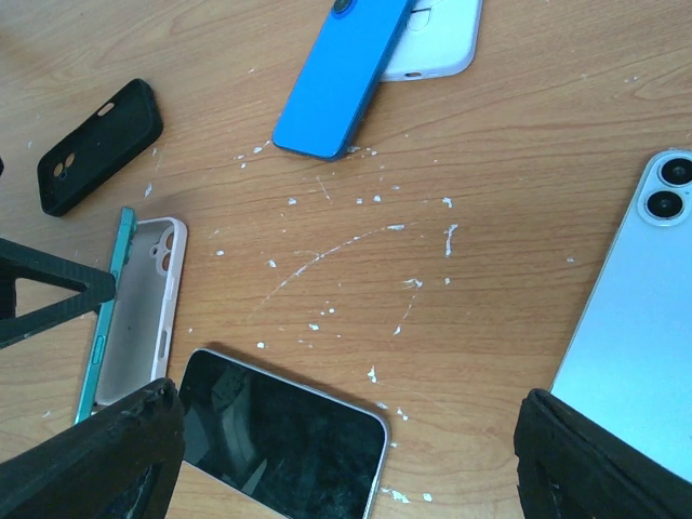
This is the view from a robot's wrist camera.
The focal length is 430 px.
Pushing the light blue phone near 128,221 rightward: does that bring it nearer the image centre? Yes.
If the robot kept only the left half of the image, would the black case near 109,140 still be visible? Yes.
To make more packing room between the gripper and the light blue phone, which direction should the light blue phone be pushed, as seen from the camera, right or left? Left.
